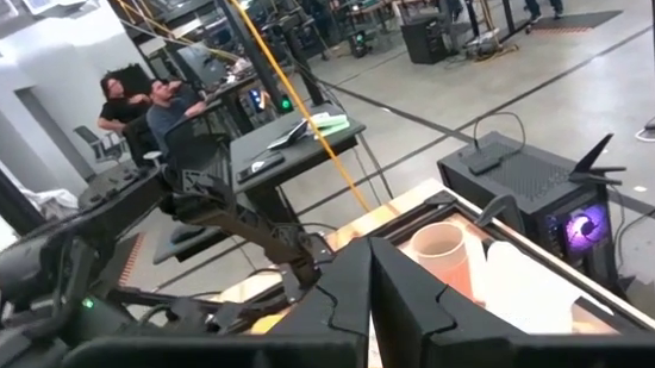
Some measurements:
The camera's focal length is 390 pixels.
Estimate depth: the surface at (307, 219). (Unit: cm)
Its depth is about 295.0cm.
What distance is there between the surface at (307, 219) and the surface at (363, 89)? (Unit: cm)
About 303.5cm apart.
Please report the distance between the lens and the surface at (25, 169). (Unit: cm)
It's roughly 492.5cm from the lens.
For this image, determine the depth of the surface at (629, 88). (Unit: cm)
Approximately 273.3cm.
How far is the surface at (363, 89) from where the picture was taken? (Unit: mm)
Looks like 5446mm.
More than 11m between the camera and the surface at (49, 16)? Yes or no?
no
